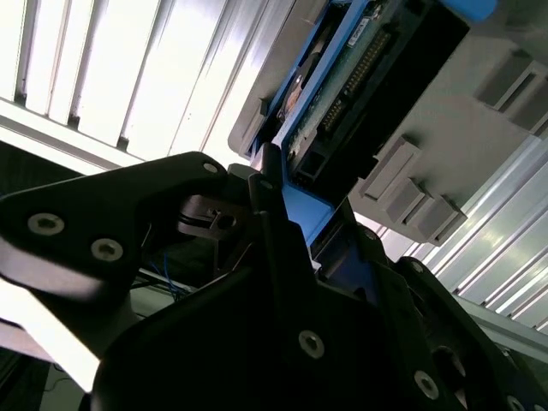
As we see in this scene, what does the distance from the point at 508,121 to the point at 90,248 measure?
29.9 cm

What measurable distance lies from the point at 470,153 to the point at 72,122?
32.0 centimetres

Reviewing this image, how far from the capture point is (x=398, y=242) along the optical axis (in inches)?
12.76

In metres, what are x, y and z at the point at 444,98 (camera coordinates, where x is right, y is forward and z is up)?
(0.127, 0.250, 0.078)

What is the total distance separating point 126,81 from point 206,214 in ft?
0.65

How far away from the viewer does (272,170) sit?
0.410ft

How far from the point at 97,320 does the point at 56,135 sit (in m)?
0.26

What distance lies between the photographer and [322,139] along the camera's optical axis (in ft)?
0.38

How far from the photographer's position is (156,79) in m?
0.25

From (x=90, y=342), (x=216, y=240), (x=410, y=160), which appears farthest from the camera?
(x=410, y=160)

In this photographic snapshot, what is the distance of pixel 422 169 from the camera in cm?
27.8

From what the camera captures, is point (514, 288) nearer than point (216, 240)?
No

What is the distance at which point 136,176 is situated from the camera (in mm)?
89

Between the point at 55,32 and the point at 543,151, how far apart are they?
0.39 m

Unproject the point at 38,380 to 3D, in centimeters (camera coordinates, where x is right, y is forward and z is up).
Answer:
(-114.6, 163.4, -86.2)

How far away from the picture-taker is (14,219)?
64 millimetres

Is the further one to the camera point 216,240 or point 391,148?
point 391,148

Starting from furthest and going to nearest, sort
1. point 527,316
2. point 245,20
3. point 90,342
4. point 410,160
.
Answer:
point 527,316 → point 410,160 → point 245,20 → point 90,342

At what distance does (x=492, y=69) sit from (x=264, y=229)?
0.24m

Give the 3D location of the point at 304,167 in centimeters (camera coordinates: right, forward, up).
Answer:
(1.1, 12.0, 1.3)

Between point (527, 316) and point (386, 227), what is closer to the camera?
point (386, 227)

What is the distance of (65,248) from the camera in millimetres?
63

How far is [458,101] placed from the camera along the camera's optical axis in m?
0.25
